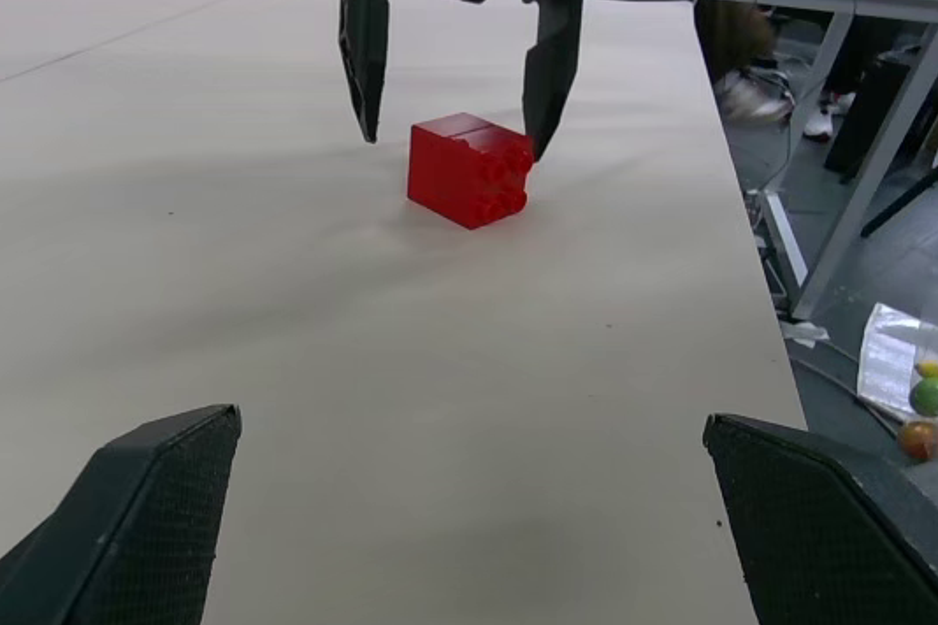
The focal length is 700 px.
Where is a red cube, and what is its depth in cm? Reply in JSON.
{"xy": [471, 167], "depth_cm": 26.8}
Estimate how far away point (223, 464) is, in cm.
9.5
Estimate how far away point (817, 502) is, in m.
0.075
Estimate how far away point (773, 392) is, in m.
0.207
